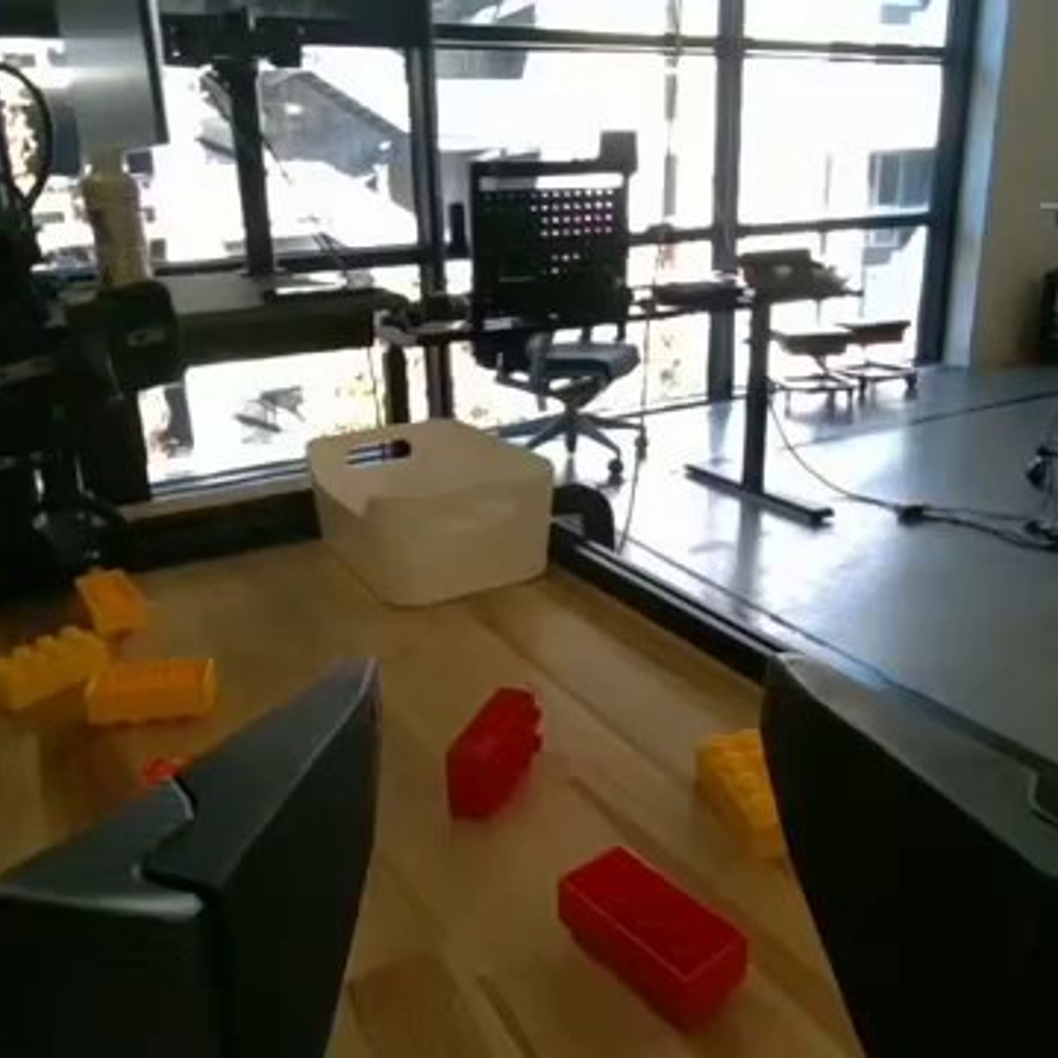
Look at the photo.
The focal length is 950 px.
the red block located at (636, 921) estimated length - 6.7 cm.
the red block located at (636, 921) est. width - 3.7 cm.
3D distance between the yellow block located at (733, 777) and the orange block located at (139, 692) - 31.1 cm.
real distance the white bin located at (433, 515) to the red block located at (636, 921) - 34.5 cm.
